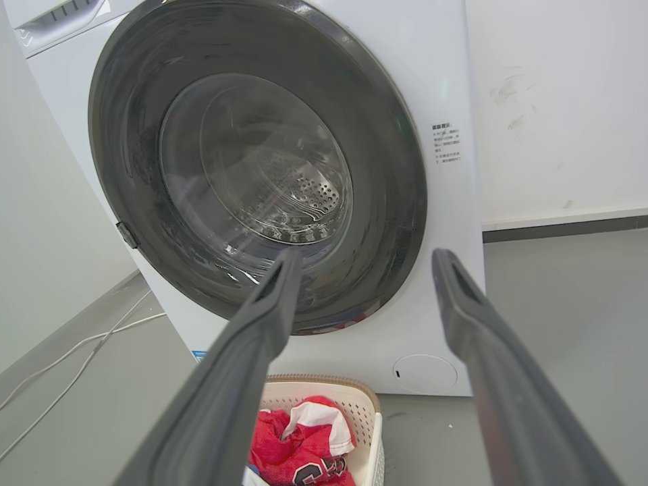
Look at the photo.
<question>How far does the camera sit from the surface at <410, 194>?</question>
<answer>Roughly 37.8 cm.</answer>
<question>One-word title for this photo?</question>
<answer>Laundry</answer>
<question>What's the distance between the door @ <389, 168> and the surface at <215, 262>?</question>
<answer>Roughly 35.4 cm.</answer>
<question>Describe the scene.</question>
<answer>A white front-loading washing machine with a round, dark-rimmed door stands on a grey floor against pale walls. In front of it is a light-coloured basket holding red and white clothing, and a white cable lies on the floor to the left. Two grey gripper fingers reach in from the bottom of the view.</answer>
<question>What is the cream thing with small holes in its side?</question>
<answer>A laundry basket</answer>
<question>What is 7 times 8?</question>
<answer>Seven times eight is 56.</answer>
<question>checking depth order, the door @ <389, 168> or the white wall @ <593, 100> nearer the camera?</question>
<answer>The door.</answer>
